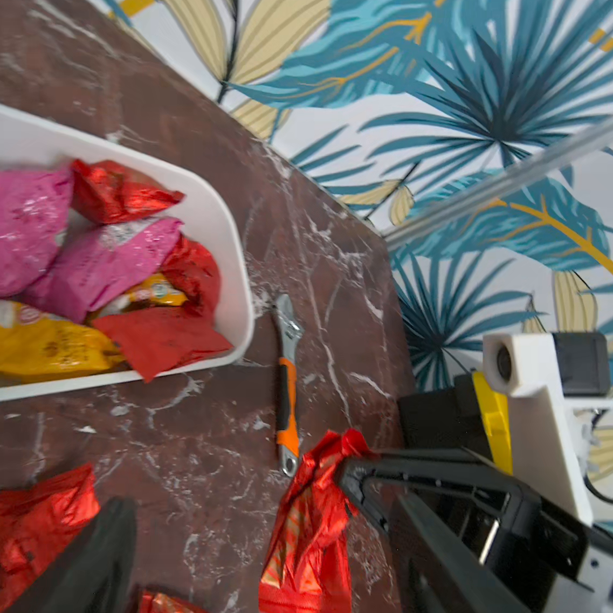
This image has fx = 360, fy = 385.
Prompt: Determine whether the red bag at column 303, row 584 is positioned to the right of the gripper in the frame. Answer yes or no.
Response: yes

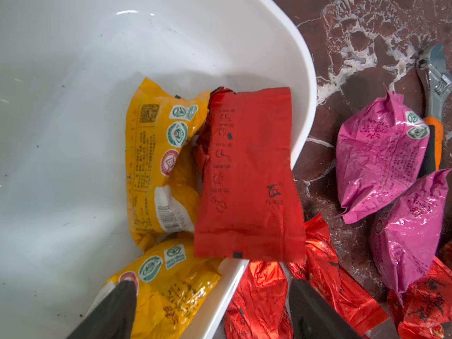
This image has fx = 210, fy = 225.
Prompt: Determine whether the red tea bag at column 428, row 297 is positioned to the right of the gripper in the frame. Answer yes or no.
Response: yes

